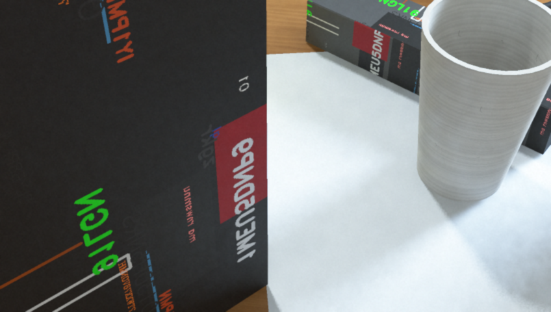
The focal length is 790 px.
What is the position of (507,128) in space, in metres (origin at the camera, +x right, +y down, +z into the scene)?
(0.126, -0.015, 0.431)

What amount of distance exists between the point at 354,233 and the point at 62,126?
0.23 m

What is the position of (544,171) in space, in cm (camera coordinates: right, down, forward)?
(17.0, 1.0, 50.2)

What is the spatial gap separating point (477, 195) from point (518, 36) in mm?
97

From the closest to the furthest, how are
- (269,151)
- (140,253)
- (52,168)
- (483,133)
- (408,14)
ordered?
(52,168)
(140,253)
(483,133)
(269,151)
(408,14)

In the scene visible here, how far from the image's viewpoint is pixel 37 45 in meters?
0.25

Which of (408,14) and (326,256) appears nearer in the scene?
(326,256)

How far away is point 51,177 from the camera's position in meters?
0.29

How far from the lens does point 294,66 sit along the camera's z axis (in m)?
0.57

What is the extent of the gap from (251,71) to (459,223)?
0.667ft

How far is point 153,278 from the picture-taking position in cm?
36.6

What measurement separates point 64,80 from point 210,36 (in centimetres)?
5.9

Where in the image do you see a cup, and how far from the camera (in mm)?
(475, 99), 415 mm

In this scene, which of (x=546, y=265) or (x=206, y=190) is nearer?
(x=206, y=190)

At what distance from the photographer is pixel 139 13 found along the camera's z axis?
0.27 meters

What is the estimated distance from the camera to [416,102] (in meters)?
0.55

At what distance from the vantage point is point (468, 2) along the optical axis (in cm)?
45.3

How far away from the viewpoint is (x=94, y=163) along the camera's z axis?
29.8 centimetres
